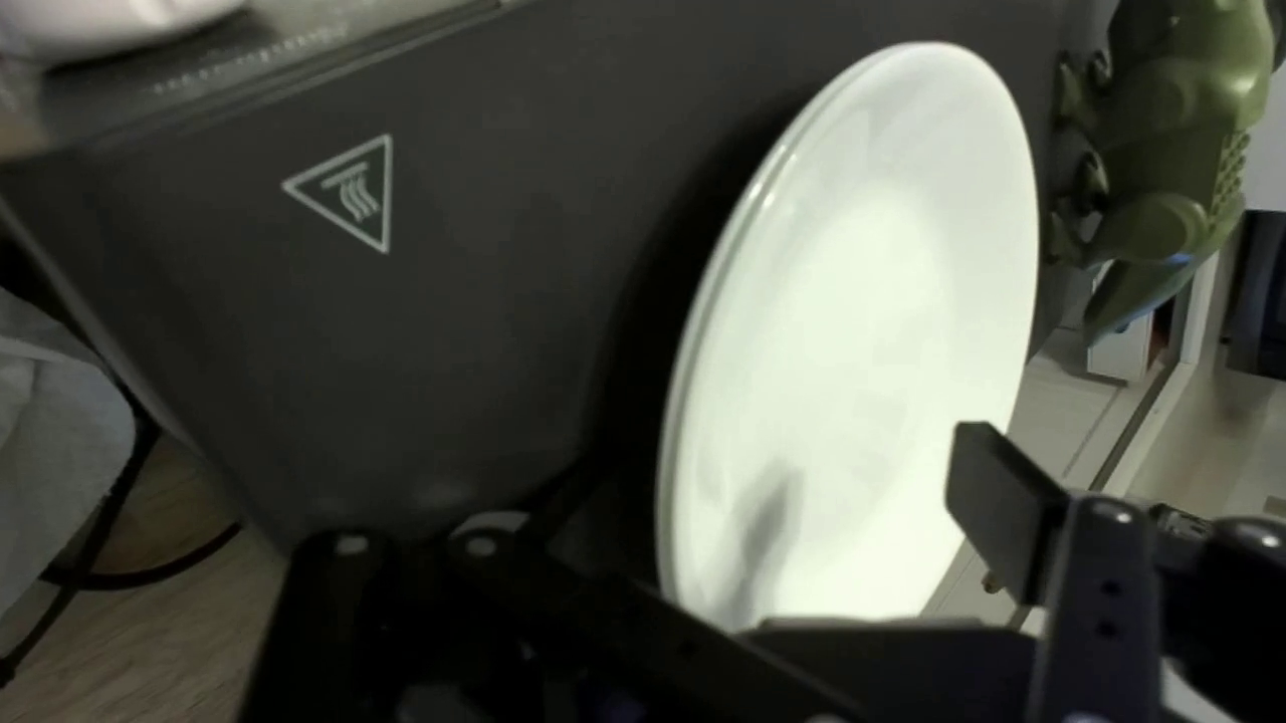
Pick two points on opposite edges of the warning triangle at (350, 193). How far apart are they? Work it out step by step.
Real size ≈ 1.4 cm
Endpoints: (285, 192), (391, 194)
Apparent size = √((391 − 285)² + (194 − 192)²) = 106 px
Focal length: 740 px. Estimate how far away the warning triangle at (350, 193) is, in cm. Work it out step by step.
Distance from the camera = focal length × real size ÷ apparent size = 740 × 1.4 ÷ 106 = 9.8 cm
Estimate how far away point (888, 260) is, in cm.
19.9
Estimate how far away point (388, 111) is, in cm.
10.3
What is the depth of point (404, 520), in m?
0.12
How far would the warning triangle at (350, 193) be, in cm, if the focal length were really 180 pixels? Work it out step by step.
Distance from the camera = focal length × real size ÷ apparent size = 180 × 1.4 ÷ 106 = 2.4 cm
